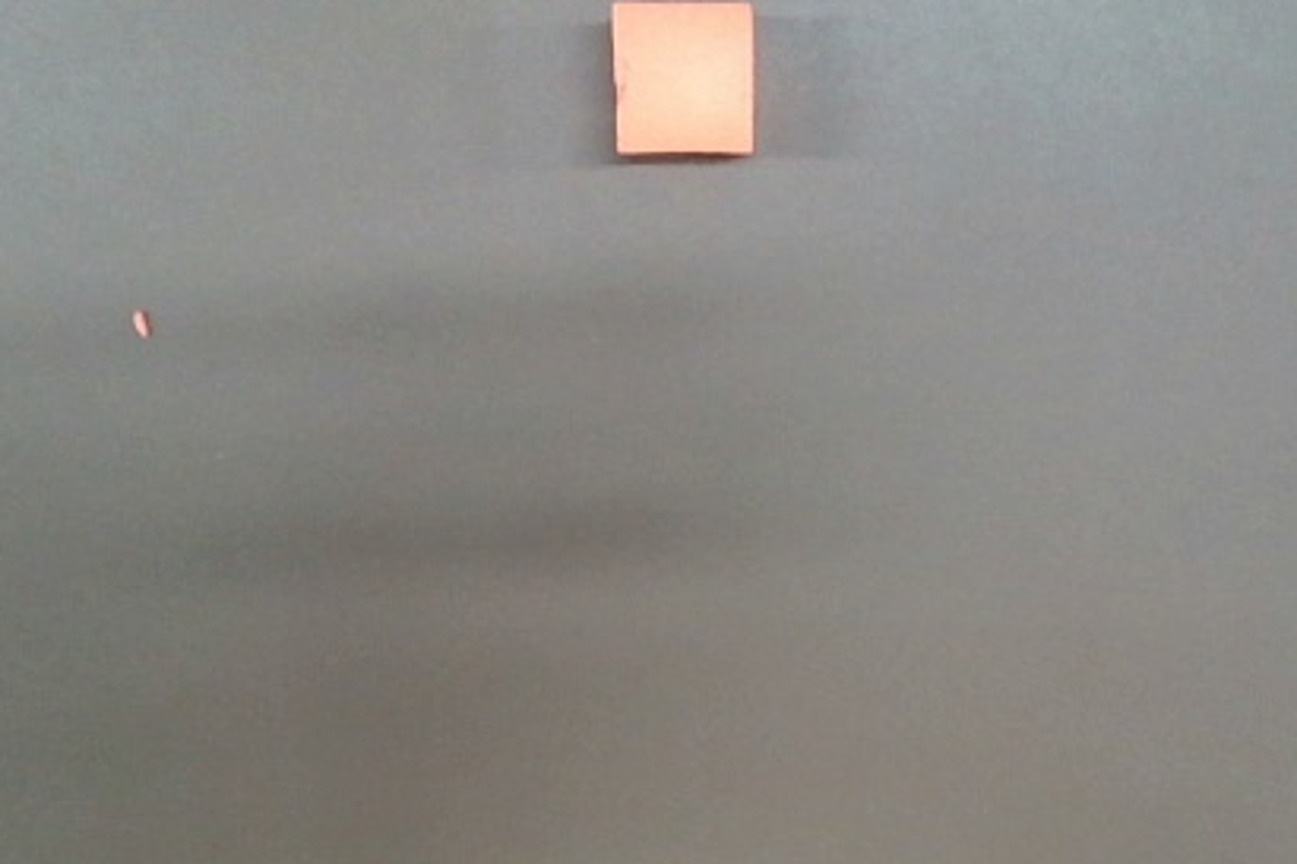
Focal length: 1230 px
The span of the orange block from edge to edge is 2.3 in.
